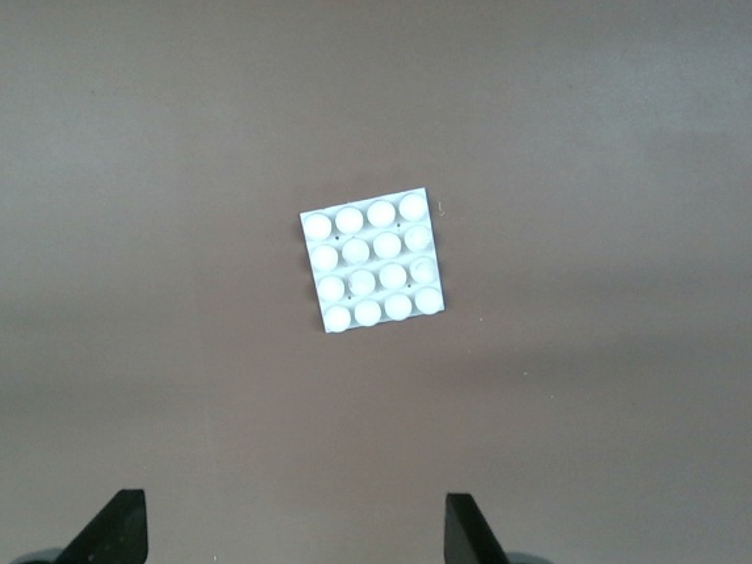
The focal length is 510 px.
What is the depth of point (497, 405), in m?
0.560
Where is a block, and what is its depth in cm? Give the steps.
Position in the image: (371, 246)
Edge pixels: (362, 199), (387, 320)
Apparent span = √((387 − 362)² + (320 − 199)²) = 124 px
True span ≈ 12.7 cm
Distance = focal length × true span / apparent span = 510 × 12.7 / 124 = 52.2 cm
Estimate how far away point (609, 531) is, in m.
0.583
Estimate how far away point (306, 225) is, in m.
0.511
